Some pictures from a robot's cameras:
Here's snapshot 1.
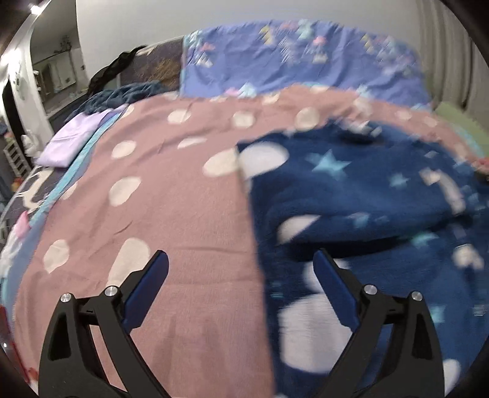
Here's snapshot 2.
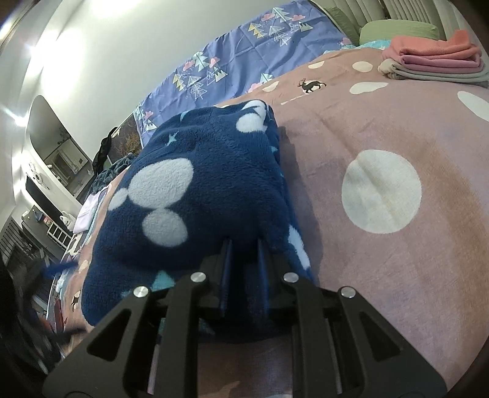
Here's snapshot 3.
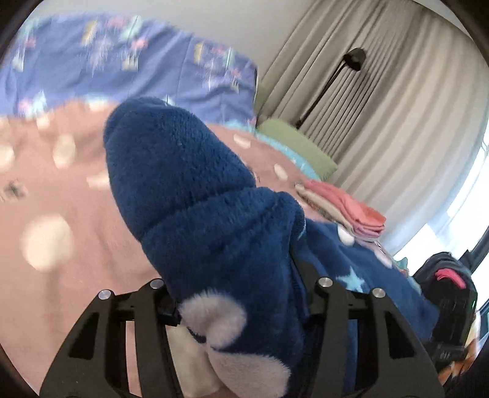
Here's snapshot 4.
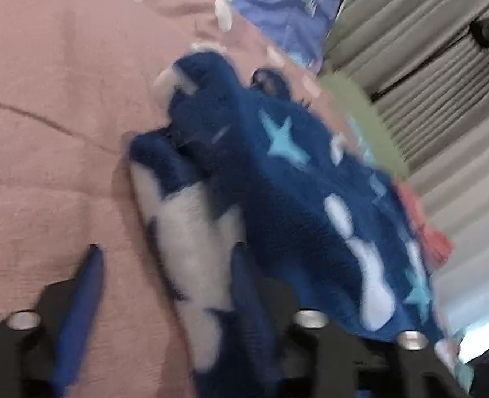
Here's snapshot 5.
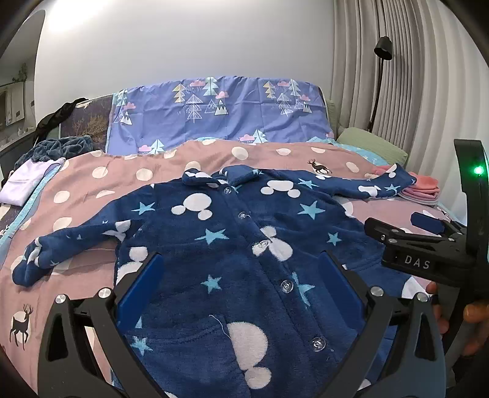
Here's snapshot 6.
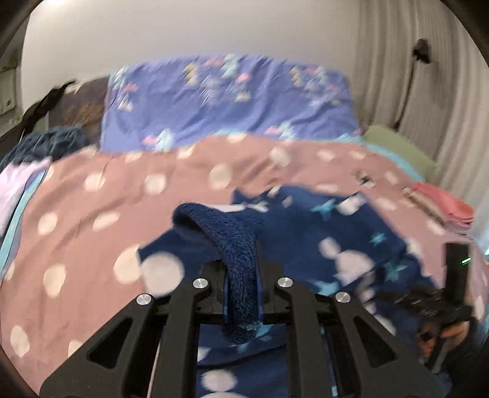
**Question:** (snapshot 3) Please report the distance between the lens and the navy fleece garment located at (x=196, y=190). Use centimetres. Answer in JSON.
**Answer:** {"answer_cm": 7.1}

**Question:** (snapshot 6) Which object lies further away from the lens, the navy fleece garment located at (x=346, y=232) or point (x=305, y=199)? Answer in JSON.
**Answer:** {"answer": "point (x=305, y=199)"}

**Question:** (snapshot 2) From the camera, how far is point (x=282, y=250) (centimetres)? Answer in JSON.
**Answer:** {"answer_cm": 10.0}

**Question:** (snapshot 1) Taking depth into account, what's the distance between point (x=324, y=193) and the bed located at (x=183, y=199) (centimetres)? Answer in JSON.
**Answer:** {"answer_cm": 17.6}

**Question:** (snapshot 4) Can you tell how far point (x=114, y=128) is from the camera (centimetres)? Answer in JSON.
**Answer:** {"answer_cm": 15.8}

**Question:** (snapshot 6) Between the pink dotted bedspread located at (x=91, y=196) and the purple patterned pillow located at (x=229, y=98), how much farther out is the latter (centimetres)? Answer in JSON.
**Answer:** {"answer_cm": 43.7}

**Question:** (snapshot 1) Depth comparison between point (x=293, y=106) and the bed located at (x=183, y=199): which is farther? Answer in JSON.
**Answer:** {"answer": "point (x=293, y=106)"}

